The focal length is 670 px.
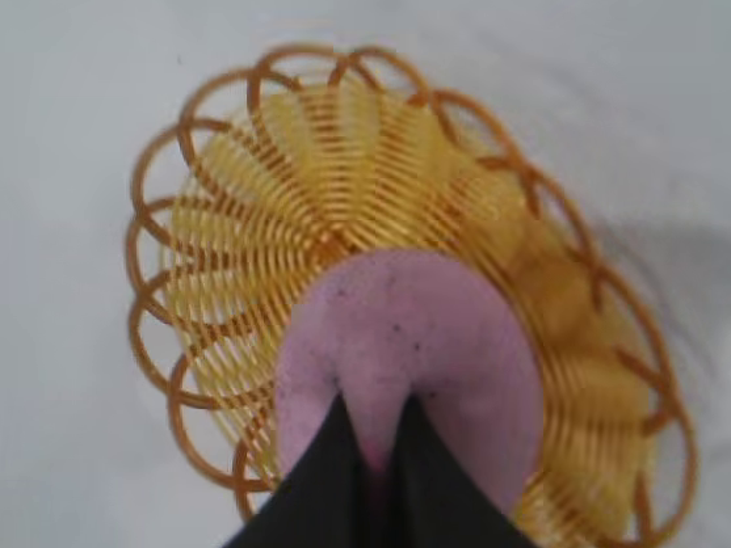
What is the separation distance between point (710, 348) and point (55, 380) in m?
0.232

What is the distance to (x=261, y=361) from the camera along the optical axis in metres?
0.202

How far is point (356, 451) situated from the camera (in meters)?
0.098

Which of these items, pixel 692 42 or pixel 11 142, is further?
pixel 11 142

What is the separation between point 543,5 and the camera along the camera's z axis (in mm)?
215

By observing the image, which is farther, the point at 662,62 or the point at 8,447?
the point at 8,447

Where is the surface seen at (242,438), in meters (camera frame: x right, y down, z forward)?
(-0.034, 0.046, 0.189)

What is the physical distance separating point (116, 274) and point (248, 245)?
8.1 centimetres

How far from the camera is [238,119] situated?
0.202 metres

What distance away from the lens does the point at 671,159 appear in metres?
0.196

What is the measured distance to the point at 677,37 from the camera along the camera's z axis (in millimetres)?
200

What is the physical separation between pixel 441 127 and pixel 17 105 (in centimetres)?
19.4

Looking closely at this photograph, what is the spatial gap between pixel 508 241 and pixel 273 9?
13.1cm

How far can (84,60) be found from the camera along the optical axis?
0.280 metres

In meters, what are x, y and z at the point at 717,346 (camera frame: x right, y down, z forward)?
(0.098, 0.020, 0.187)

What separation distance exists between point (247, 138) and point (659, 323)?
13.2cm

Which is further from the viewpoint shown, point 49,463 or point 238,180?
point 49,463

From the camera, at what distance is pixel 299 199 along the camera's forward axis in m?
0.206

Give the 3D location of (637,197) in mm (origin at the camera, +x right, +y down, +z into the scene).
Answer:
(80, -23, 198)

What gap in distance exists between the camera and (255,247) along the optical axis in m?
0.208

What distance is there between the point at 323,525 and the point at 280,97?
0.145m
